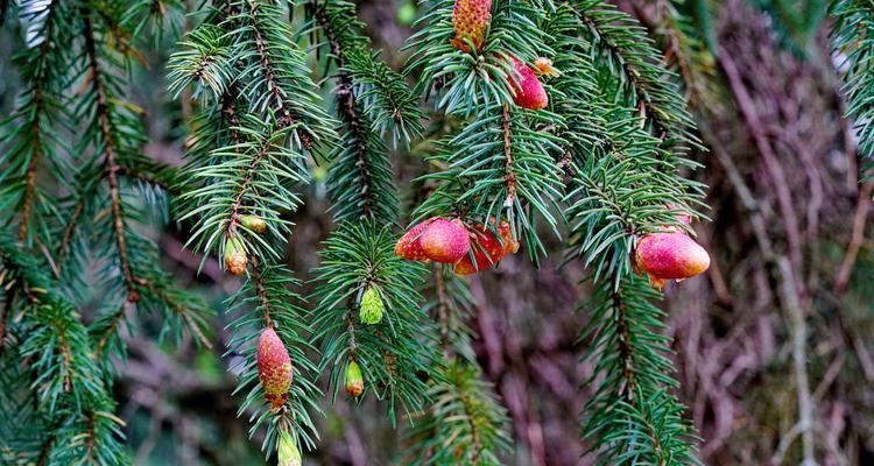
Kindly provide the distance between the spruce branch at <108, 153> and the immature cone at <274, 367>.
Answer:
Just about 24.6 cm.
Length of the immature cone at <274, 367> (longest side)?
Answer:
It's 2.9 cm long.
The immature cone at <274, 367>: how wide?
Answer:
That'd be about 1.2 cm.
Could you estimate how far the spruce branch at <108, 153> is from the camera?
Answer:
Depth: 57.4 cm.
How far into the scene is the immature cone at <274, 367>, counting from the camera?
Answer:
The depth is 38.0 cm.
